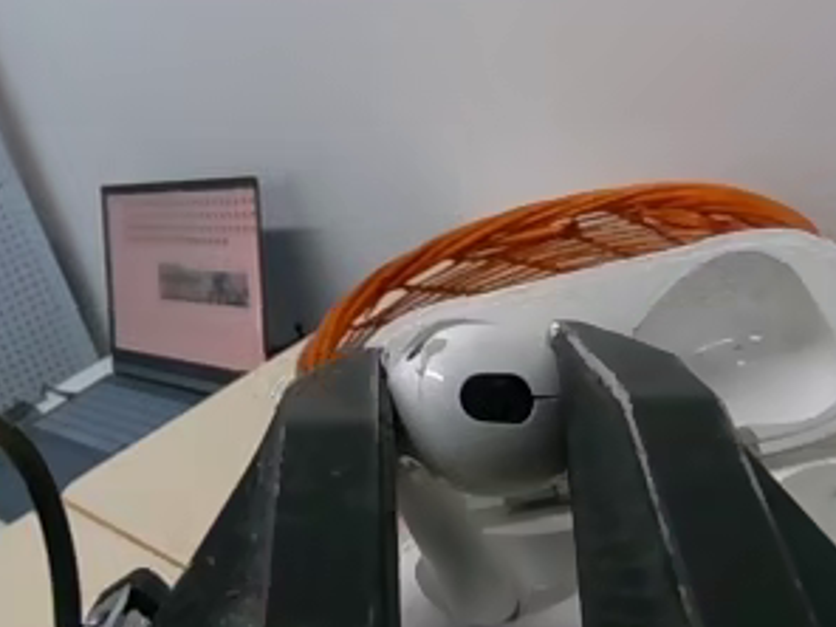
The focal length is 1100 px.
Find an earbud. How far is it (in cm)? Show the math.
Location: (473, 382)
Endpoints: (468, 324), (480, 496)
Size in pixels = √((480 - 468)² + (496 - 324)²) = 172 px
Physical size ≈ 1.5 cm
Distance = focal length · physical size / size in pixels = 1100 · 1.5 / 172 = 9.6 cm
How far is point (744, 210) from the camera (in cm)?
63.0
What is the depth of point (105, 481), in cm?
71.5
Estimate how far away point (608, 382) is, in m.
0.08
